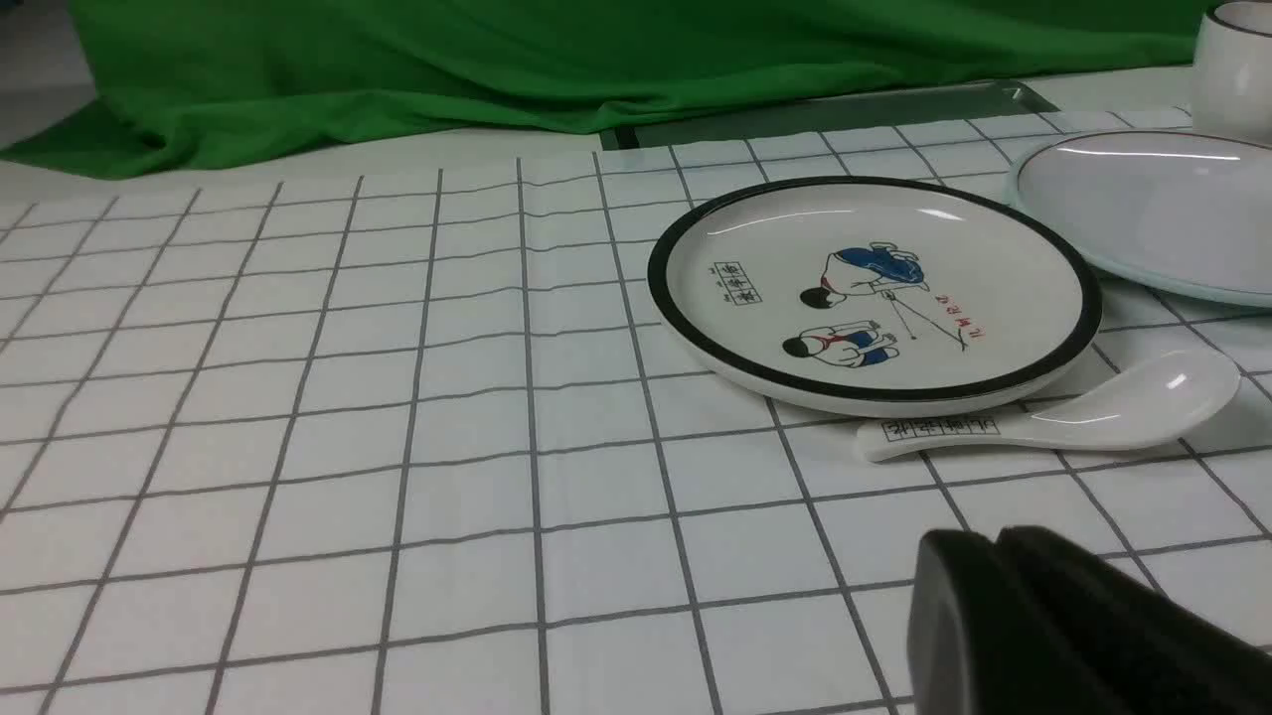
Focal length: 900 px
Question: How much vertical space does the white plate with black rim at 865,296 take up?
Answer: 2.3 centimetres

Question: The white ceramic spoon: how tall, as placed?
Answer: 2.8 centimetres

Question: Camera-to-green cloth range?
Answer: 57.1 centimetres

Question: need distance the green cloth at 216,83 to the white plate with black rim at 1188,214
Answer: 56.8 centimetres

